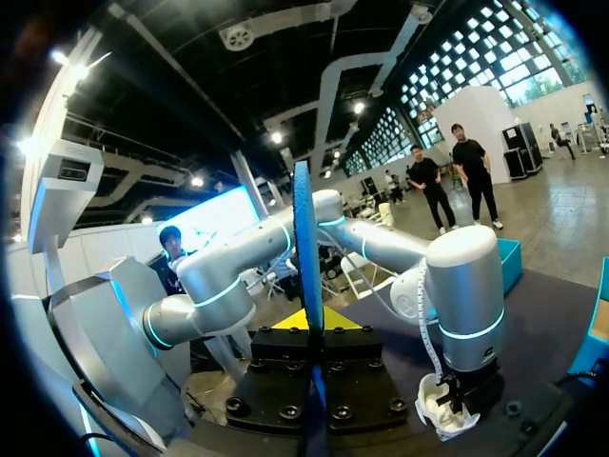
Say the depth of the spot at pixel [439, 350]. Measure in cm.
44.0 centimetres
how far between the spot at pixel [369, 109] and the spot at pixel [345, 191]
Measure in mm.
3314 millimetres
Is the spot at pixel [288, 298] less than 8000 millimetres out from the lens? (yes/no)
yes
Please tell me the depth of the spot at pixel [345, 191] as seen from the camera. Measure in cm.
685.0 centimetres
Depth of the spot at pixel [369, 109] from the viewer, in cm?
613.1 centimetres
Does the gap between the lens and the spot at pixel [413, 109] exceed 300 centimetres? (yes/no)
yes
